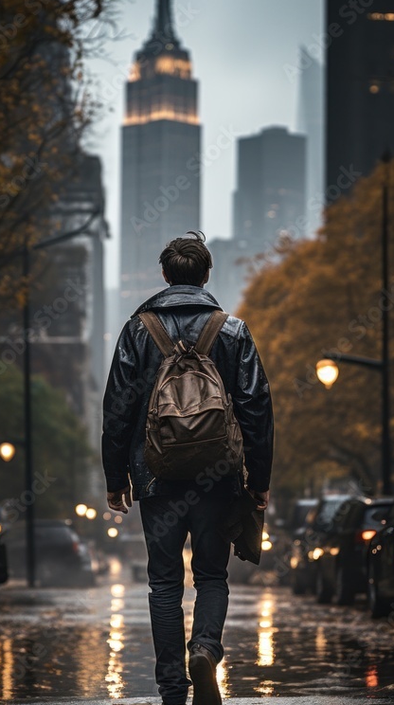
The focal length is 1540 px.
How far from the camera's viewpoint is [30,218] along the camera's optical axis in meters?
25.6

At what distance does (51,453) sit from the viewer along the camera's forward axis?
6558 centimetres

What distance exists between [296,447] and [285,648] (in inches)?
1331

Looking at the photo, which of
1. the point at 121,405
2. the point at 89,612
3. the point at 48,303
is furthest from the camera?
the point at 48,303

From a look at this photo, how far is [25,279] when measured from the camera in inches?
889

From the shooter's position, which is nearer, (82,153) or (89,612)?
(89,612)

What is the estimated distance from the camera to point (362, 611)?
18.6 meters

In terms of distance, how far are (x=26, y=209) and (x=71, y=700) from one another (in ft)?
64.0

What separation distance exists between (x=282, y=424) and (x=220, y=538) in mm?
38737

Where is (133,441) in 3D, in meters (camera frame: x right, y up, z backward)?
(-0.28, -0.39, -6.84)

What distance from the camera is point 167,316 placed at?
6.95 metres

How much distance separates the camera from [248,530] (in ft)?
22.5

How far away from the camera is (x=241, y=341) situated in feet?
22.5

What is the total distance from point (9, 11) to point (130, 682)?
36.2 feet

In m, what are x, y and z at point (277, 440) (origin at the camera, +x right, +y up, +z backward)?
(2.40, -2.63, -46.08)

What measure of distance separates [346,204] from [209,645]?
1633 inches

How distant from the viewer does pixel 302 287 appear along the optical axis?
46561mm

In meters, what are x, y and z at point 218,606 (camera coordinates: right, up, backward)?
(0.09, -1.10, -6.61)

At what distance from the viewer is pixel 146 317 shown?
6865 millimetres

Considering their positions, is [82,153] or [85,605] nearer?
[85,605]

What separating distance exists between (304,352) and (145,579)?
1486 cm

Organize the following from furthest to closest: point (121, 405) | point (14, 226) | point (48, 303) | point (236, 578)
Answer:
point (48, 303)
point (236, 578)
point (14, 226)
point (121, 405)

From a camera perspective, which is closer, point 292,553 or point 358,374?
point 292,553
